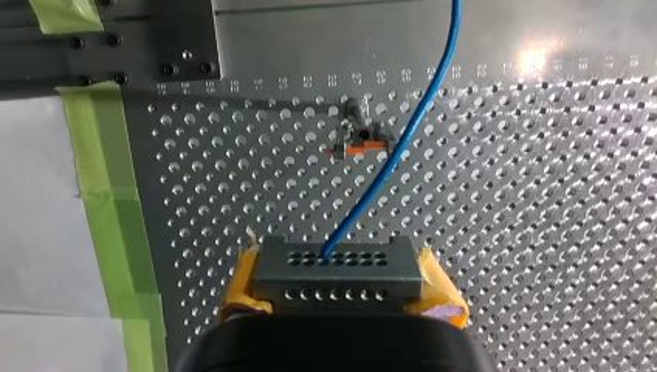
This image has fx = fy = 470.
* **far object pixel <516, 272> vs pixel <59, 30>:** pixel <516, 272>
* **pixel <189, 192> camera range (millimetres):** 409
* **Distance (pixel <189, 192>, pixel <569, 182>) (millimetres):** 328
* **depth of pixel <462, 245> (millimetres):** 420
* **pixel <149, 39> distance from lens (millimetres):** 370
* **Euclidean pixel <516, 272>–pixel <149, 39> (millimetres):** 371
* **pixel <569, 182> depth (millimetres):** 401
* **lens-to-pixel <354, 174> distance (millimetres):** 401
